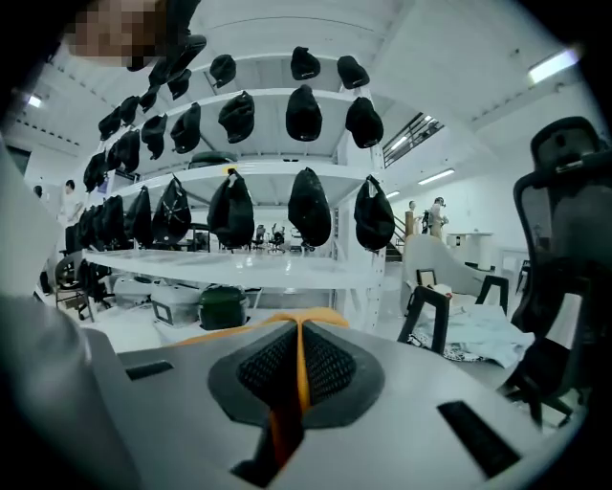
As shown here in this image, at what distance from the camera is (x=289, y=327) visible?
3.80 inches

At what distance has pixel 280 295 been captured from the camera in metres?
1.121

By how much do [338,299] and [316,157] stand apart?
1.160 metres

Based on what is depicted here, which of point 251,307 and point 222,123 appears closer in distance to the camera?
point 222,123

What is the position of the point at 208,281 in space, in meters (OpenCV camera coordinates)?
(-0.354, 0.131, 0.477)

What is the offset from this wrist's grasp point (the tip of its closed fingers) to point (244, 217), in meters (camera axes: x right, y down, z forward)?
(-0.179, -0.146, 0.324)

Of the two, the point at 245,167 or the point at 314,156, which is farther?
the point at 314,156

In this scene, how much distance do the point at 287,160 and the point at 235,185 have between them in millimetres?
814

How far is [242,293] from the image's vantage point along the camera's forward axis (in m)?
0.845

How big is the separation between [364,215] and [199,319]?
45.77 inches

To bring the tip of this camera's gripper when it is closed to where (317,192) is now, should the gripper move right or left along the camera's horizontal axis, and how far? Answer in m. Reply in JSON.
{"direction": "right", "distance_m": 0.048}

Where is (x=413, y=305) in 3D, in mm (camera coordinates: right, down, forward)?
(320, 171, 341)

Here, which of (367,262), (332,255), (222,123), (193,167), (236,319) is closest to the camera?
(222,123)

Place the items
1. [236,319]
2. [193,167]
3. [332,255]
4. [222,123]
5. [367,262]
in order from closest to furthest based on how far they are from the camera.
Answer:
[222,123] → [193,167] → [236,319] → [367,262] → [332,255]

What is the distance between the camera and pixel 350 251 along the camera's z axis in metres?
0.954

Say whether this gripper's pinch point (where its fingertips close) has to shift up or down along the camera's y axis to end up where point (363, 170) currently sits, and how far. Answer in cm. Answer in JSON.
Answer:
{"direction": "up", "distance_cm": 35.0}

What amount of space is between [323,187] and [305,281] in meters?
0.431

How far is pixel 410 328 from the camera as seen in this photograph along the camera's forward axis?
33.7cm

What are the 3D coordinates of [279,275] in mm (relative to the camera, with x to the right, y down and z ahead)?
(-84, 100, 502)

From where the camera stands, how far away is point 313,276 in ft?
1.670

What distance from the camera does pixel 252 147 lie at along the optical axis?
926 mm

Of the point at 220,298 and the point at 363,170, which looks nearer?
the point at 363,170

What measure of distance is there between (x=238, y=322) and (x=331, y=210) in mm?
1031

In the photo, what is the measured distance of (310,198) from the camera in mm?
390

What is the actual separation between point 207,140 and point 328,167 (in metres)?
0.898

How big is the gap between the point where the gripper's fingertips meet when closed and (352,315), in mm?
1051

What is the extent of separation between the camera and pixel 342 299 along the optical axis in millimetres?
1011
